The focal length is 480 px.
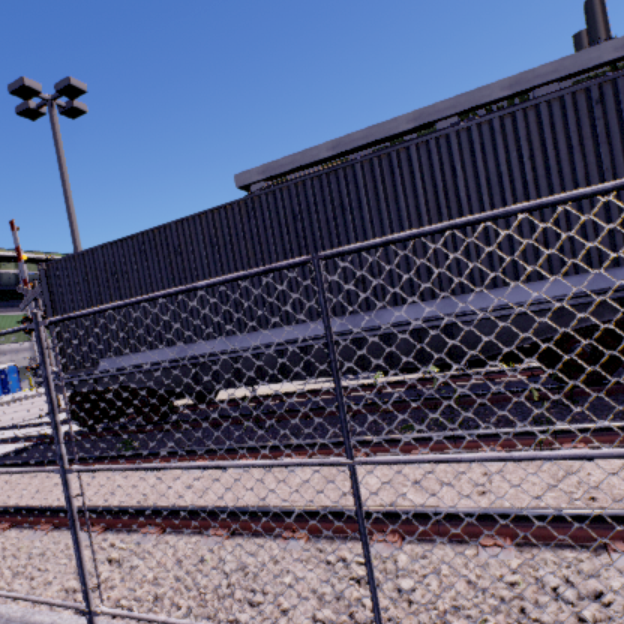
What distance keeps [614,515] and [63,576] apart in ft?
13.5

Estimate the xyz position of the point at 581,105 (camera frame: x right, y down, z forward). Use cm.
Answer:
(340, -264, 692)

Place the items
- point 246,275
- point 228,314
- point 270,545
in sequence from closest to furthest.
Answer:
point 246,275 → point 270,545 → point 228,314

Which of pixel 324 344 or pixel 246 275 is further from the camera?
pixel 324 344

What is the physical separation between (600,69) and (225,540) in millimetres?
25263

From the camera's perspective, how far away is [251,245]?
28.2 ft

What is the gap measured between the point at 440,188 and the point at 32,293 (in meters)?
15.5

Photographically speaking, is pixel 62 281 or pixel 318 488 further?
pixel 62 281

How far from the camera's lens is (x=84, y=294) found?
9997 millimetres

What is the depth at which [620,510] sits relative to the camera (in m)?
3.20

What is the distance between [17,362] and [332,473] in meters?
51.3

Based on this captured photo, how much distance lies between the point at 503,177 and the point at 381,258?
1.95 meters

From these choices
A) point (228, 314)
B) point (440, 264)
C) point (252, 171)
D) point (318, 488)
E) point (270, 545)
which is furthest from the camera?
point (252, 171)

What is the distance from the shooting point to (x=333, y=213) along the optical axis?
26.4 ft

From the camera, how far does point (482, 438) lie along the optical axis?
5.43m

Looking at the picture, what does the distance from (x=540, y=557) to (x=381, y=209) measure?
221 inches

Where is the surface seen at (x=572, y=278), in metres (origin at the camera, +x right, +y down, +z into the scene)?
(3.37, -0.42, 6.93)

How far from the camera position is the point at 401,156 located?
769cm

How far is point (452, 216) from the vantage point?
24.5 feet

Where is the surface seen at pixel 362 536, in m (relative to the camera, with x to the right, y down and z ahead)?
(0.24, 1.12, 2.39)

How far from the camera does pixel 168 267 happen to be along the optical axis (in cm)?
917

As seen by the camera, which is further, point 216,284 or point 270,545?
point 270,545

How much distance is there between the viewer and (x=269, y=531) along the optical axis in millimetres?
3886
